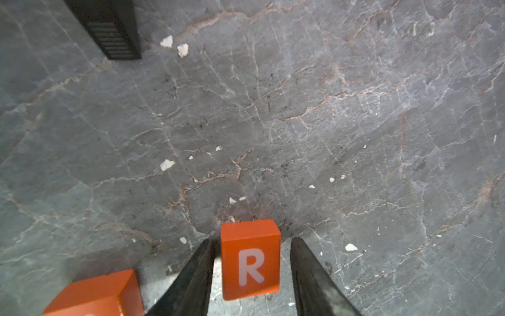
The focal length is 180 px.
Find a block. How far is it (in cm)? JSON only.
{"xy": [250, 239], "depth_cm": 8.3}
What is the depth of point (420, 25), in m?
0.106
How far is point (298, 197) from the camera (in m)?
0.103
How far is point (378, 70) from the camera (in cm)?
10.4
